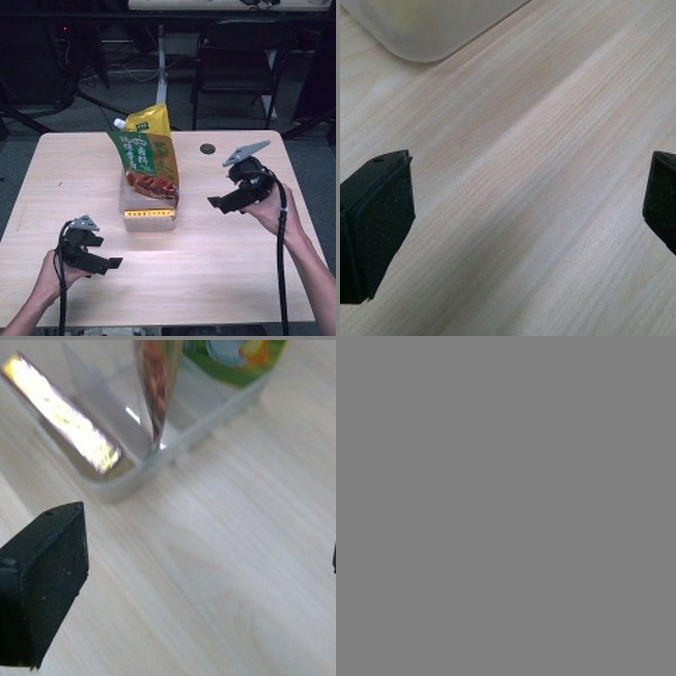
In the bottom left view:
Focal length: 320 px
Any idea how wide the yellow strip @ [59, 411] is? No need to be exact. ~21 mm.
